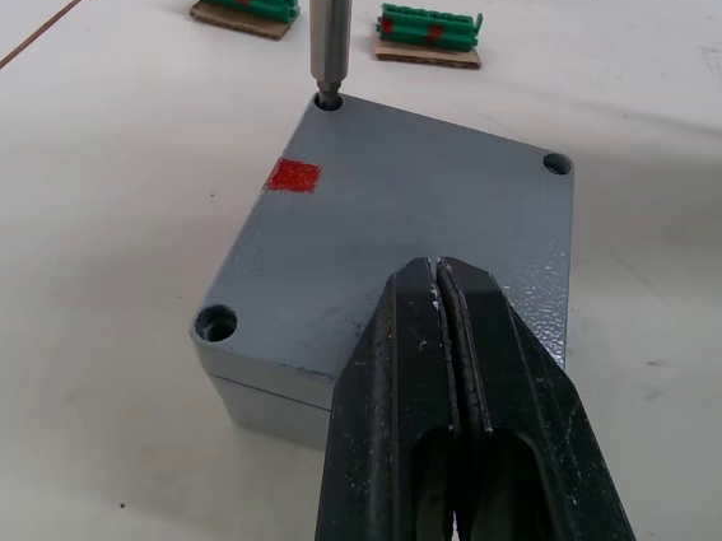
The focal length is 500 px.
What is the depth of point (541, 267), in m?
0.109
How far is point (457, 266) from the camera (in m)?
0.093
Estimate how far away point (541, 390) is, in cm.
6.3
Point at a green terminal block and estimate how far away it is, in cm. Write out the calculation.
Position in the image: (401, 24)
Edge pixels: (377, 23), (478, 33)
Span in the image = sqrt((478 - 377)**2 + (33 - 23)**2) = 101 px
Actual span ~ 4.8 cm
Distance from the camera = focal length * actual span / span in the image = 500 * 4.8 / 101 = 23.8 cm
